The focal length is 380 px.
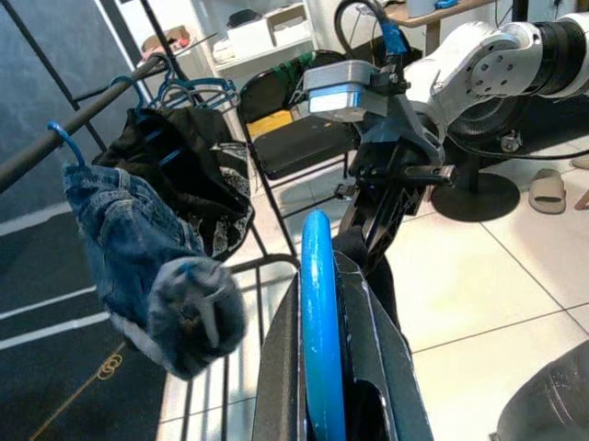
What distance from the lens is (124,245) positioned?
1.529 ft

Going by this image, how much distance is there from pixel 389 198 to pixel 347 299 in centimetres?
21.4

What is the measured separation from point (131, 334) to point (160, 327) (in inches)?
2.68

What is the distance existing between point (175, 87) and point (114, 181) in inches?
20.01

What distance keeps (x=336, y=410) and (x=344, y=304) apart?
2.6 centimetres

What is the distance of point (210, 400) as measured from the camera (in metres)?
1.061

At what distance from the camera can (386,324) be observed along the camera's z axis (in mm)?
78

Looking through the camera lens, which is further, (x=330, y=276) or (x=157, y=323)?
(x=157, y=323)

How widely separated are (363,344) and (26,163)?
1.458 feet

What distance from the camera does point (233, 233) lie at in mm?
806

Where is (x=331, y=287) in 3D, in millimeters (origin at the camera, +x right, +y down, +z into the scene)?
(7, 14, 74)

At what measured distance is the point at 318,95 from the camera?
25.3cm

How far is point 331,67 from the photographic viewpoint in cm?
24.2

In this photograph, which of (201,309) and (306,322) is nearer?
(306,322)

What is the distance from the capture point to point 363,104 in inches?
9.48

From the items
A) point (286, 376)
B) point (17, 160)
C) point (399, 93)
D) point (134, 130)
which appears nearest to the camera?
point (286, 376)

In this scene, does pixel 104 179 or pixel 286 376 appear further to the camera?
pixel 104 179

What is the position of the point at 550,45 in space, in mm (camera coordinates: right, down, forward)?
(212, -145, 314)

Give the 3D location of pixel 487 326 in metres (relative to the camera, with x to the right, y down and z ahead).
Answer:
(0.522, 0.300, 1.028)

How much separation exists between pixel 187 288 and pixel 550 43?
0.452 m

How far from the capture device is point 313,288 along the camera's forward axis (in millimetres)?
73

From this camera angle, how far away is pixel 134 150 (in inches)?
25.72

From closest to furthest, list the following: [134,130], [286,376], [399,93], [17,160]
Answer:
[286,376]
[399,93]
[17,160]
[134,130]
